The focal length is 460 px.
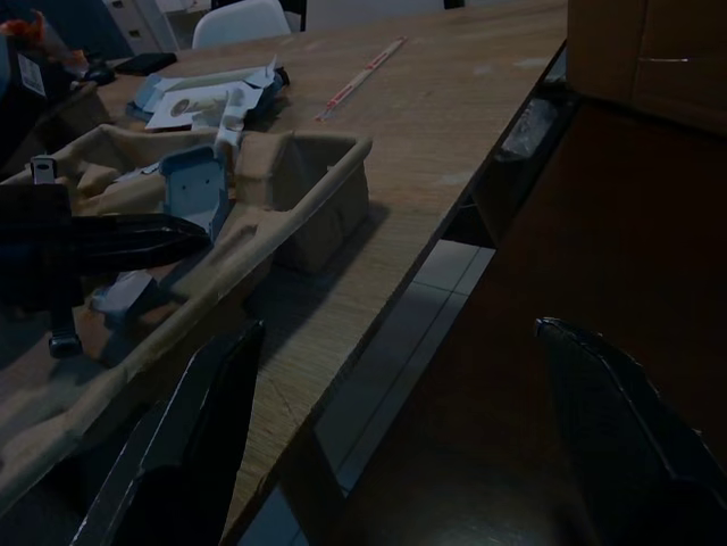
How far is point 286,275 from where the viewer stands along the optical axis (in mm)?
265

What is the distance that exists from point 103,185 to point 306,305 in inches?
9.44

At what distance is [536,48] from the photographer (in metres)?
0.446

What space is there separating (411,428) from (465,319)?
0.064 meters

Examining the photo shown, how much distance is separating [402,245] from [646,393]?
0.192m

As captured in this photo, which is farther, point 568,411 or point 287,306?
point 287,306

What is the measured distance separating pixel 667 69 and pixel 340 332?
0.853 ft

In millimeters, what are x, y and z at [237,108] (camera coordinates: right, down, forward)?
(-121, -151, 432)

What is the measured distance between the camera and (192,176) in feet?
1.022

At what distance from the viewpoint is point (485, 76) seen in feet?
1.382

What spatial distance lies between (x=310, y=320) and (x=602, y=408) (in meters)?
0.171

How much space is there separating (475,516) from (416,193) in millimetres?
195

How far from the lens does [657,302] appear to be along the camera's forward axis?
0.201 m

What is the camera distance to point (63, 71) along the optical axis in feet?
1.936

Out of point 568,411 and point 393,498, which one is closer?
point 568,411

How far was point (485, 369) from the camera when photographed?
0.656ft

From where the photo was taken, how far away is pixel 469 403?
0.189 metres

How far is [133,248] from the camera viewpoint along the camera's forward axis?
0.797ft

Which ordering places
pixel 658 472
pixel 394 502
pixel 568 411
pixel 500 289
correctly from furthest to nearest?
pixel 500 289, pixel 394 502, pixel 568 411, pixel 658 472

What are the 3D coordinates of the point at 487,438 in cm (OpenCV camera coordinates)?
(4.7, 6.6, 17.6)

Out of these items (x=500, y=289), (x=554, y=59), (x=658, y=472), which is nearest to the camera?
(x=658, y=472)

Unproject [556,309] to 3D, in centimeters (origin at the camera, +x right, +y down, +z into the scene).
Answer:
(8.9, 2.0, 21.3)
